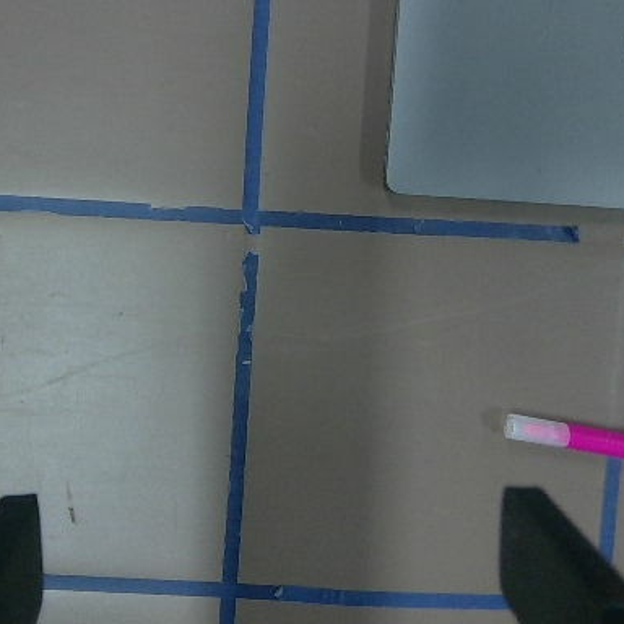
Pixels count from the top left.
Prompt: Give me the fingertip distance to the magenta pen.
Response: 38.4 centimetres

